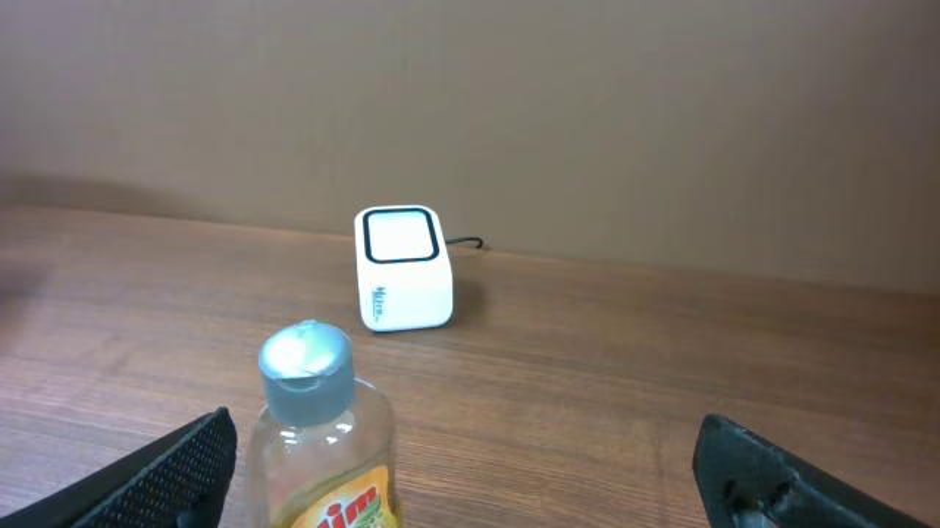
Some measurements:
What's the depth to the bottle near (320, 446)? I'd estimate 169 millimetres.
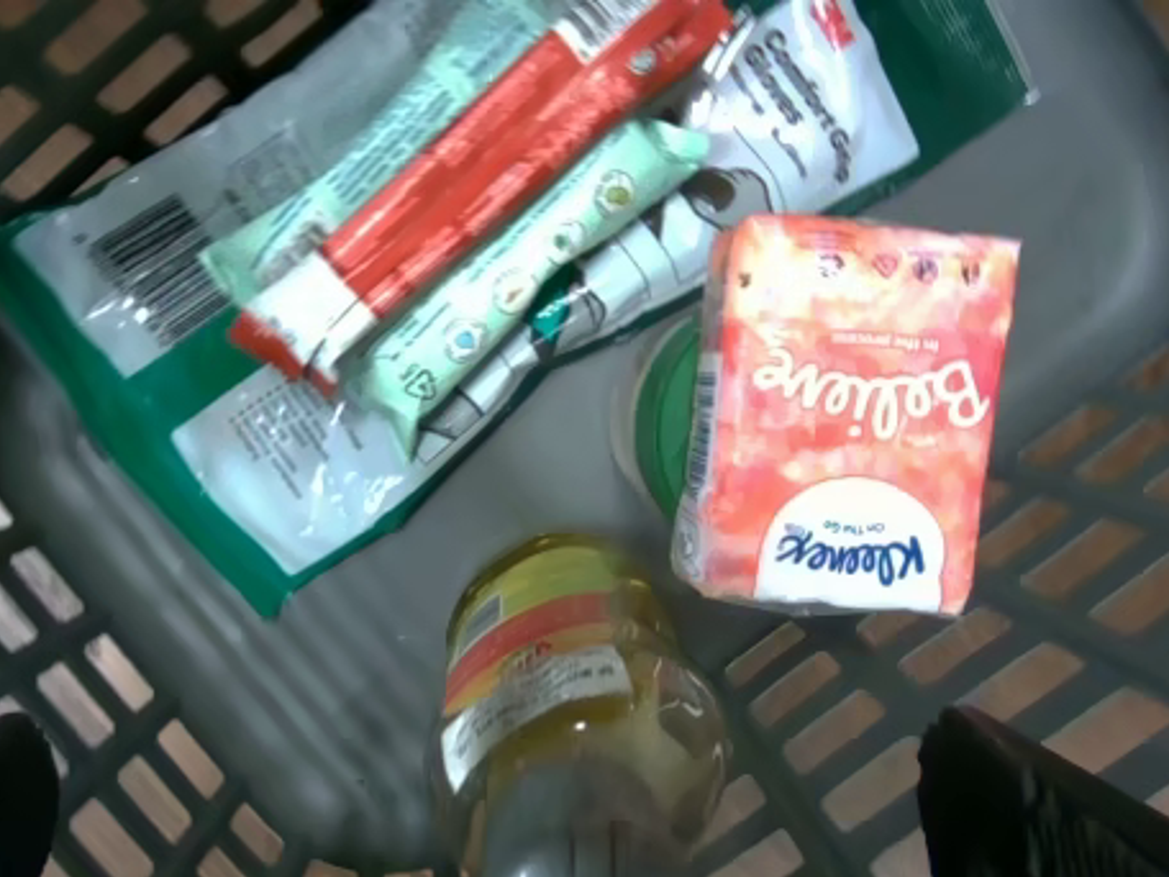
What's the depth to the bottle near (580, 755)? I'd estimate 132 millimetres.
